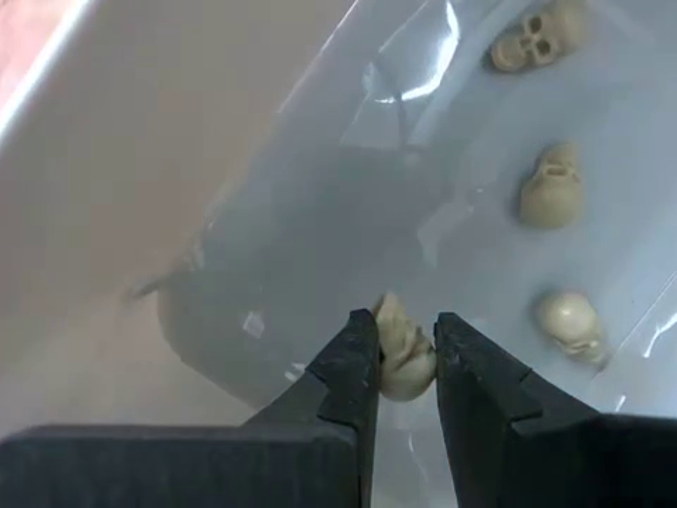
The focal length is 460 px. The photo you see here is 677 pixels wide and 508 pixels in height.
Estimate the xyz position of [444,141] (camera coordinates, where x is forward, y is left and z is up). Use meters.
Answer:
(0.127, -0.030, 0.032)

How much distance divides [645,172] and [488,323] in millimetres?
64

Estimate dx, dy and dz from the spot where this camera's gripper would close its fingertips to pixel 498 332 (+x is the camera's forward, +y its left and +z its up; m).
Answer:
(0.025, -0.032, -0.003)

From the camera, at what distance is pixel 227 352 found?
0.13 metres

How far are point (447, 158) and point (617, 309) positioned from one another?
0.228ft

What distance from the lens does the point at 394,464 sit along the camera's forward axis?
0.453 feet

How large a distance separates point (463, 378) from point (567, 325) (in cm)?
7.4

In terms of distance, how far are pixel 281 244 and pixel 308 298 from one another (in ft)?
0.06

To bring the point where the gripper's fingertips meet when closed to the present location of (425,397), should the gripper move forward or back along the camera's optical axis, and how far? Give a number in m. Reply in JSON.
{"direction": "forward", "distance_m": 0.028}

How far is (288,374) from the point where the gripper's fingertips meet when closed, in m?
0.04

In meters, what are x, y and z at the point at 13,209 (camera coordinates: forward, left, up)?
(0.128, 0.088, 0.012)

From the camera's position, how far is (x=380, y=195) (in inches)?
5.07

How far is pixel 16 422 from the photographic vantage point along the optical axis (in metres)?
0.14

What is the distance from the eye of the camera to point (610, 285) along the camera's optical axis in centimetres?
13.2

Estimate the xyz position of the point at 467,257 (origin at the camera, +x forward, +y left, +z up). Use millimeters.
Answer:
(131, -38, -1)

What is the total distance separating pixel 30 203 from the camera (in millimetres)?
128

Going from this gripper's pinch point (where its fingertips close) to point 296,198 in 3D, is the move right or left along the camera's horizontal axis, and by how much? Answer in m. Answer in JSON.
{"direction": "left", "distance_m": 0.028}

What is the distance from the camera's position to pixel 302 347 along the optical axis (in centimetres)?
13.3

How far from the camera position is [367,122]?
126 millimetres

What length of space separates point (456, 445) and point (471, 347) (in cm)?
1.7

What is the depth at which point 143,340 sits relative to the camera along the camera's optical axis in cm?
13.5
